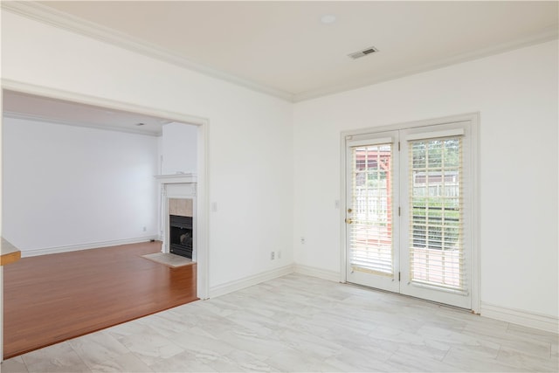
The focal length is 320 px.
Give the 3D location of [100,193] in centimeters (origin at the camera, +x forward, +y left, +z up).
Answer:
(741, 416, -16)

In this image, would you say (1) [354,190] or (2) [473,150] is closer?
(2) [473,150]

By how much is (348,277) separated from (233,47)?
132 inches

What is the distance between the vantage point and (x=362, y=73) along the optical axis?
13.7 ft

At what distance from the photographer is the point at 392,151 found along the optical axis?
4145 mm

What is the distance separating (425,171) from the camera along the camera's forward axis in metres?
3.85

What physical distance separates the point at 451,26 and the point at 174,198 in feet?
19.3

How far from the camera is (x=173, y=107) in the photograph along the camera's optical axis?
12.0 feet

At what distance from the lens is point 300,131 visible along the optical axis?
5.19 metres

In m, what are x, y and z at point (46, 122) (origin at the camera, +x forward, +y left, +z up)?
(6.73, 4.90, 1.34)

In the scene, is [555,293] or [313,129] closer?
[555,293]

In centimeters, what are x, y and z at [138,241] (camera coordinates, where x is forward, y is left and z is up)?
(814, 359, -140)

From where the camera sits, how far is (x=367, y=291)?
14.0 ft

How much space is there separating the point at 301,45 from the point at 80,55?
213cm

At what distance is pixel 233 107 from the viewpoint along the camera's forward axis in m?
4.34

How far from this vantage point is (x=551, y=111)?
3.10 metres

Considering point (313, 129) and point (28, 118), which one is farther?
point (28, 118)

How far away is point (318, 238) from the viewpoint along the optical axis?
4938 millimetres

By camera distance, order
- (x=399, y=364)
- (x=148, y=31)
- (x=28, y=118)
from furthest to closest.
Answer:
(x=28, y=118), (x=148, y=31), (x=399, y=364)

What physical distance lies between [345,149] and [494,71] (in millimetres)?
1935

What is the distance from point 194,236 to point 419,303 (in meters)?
4.06

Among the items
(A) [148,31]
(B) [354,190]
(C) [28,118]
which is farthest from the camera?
(C) [28,118]

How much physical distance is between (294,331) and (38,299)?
3305 millimetres
